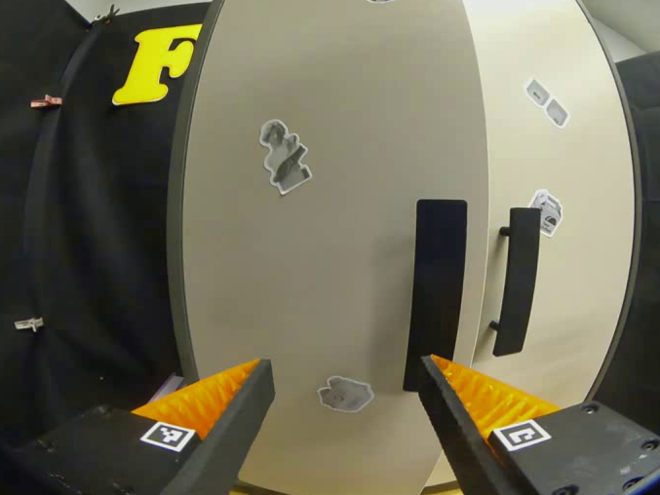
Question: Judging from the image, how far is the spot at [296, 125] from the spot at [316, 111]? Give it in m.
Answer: 0.019 m

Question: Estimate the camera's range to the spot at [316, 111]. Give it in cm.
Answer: 21.3 cm

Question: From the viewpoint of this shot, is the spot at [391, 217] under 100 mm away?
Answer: no

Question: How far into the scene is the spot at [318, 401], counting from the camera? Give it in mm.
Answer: 240 mm

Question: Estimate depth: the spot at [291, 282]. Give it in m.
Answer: 0.233 m

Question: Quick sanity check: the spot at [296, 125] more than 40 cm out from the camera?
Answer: no

